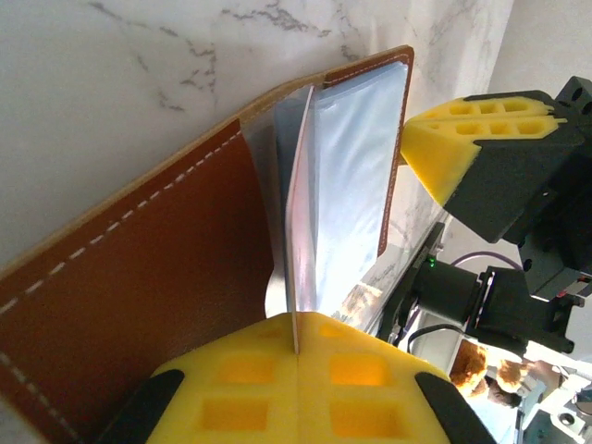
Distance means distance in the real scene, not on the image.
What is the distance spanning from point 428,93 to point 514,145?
0.341 ft

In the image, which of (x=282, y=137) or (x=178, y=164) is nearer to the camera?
(x=178, y=164)

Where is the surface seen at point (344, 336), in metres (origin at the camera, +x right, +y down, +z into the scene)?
(0.011, 0.024, 0.076)

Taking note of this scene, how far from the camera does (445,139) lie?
0.158 meters

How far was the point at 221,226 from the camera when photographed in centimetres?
8.6

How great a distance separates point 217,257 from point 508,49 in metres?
0.628

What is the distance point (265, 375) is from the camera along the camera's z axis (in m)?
0.070

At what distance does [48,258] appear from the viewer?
0.054 m

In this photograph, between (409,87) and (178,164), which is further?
(409,87)

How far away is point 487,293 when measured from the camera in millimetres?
382

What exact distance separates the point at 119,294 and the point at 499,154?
14.8cm

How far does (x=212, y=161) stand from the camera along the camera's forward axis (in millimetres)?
79

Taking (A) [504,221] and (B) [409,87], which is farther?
(B) [409,87]

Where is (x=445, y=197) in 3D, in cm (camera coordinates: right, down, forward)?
(7.0, -1.1, 16.9)

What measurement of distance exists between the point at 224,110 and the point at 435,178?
118 mm

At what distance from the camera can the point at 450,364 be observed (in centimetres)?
72.0

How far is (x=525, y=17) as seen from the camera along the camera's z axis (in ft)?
1.694
